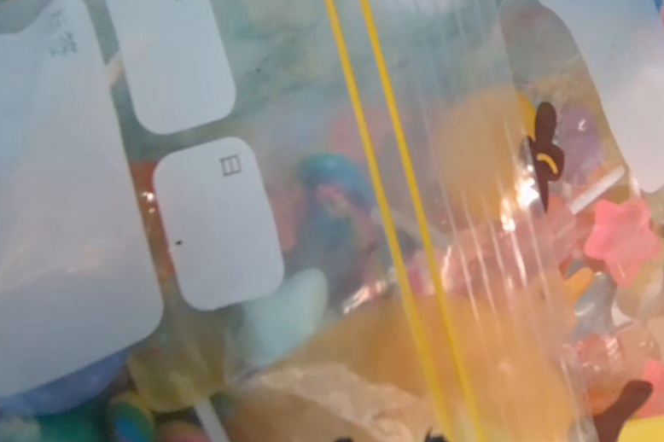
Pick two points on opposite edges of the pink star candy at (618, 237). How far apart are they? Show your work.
Real span ≈ 1.9 cm
Edge pixels: (595, 260), (649, 208)
Apparent span = √((649 − 595)² + (260 − 208)²) = 75 px
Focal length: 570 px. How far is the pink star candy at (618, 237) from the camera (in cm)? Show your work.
Distance from the camera = focal length × real span ÷ apparent span = 570 × 1.9 ÷ 75 = 14.4 cm
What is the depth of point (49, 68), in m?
0.10
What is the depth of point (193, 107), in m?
0.10
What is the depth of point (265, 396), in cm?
11.3
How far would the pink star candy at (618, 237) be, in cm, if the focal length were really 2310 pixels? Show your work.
Distance from the camera = focal length × real span ÷ apparent span = 2310 × 1.9 ÷ 75 = 58.5 cm
